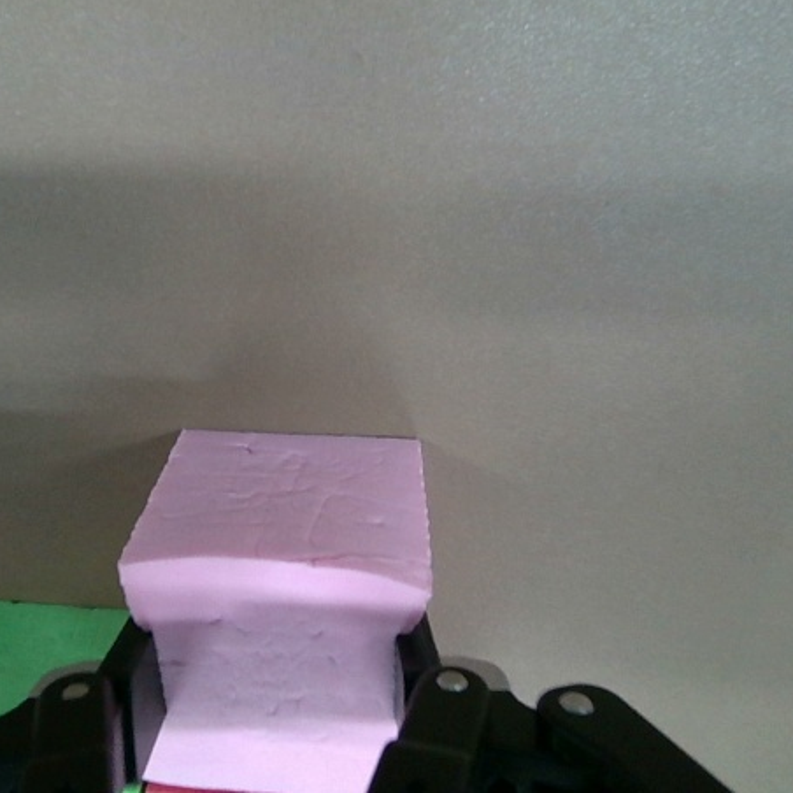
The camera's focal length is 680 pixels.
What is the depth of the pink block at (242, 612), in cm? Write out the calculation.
Actual size ≈ 5.6 cm
Edge pixels: (130, 608), (418, 619)
Size in pixels = √((418 − 130)² + (619 − 608)²) = 288 px
Depth = focal length × actual size ÷ size in pixels = 680 × 5.6 ÷ 288 = 13.2 cm
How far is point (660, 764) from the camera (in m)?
0.092
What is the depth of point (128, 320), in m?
0.171
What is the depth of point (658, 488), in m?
0.185
